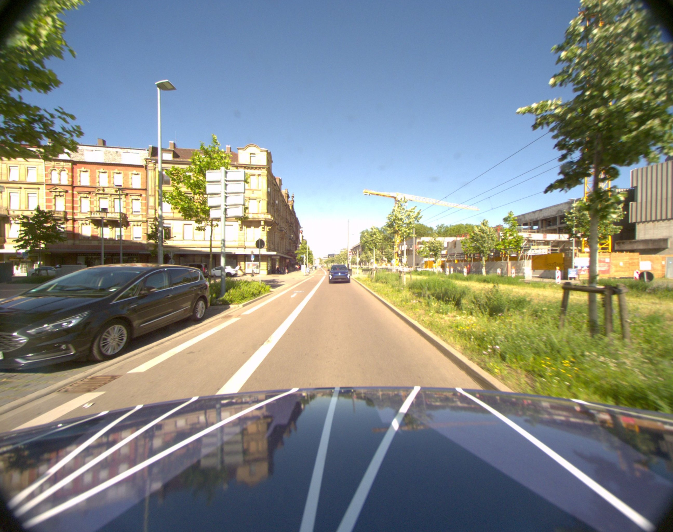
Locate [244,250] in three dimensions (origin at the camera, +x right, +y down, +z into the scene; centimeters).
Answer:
(-1387, -277, 3505)

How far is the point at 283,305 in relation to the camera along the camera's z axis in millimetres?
10097

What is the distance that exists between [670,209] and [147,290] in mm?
63672

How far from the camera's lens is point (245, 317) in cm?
816

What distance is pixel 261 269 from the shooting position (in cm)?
3541

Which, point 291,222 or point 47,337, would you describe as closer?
point 47,337

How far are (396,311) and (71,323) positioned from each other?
24.1 feet

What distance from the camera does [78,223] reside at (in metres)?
32.0

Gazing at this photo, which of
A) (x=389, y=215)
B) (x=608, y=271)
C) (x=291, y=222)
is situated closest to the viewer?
(x=389, y=215)

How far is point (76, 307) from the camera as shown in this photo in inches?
158

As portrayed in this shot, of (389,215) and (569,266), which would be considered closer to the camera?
(389,215)

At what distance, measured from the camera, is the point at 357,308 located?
9.04 m

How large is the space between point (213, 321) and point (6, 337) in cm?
450

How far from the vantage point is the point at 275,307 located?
974 centimetres

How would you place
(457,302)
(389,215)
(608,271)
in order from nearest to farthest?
(457,302) < (389,215) < (608,271)

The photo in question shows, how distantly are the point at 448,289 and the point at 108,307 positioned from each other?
12116mm

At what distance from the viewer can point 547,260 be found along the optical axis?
29292 mm

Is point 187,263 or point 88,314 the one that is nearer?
point 88,314

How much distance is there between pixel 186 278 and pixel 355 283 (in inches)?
560

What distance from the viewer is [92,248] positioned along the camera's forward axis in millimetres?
32044

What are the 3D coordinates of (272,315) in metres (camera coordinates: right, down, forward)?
(-2.27, 1.63, 8.21)

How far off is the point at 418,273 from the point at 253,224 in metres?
25.5

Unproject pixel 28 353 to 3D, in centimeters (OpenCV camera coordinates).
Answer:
(-419, 114, 320)
